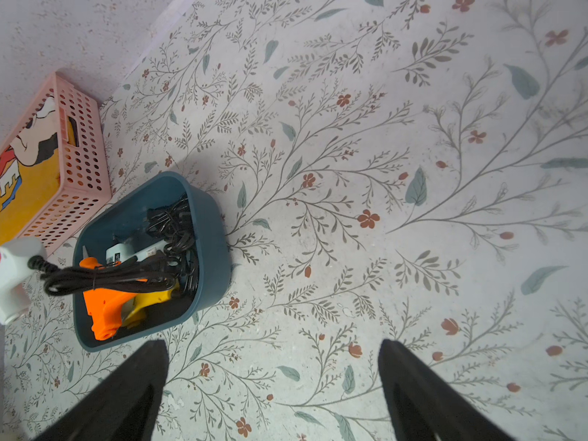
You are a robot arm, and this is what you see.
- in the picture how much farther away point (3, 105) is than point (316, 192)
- 6.4 inches
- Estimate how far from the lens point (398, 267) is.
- 9.4 inches
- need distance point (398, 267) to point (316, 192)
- 4.2 inches
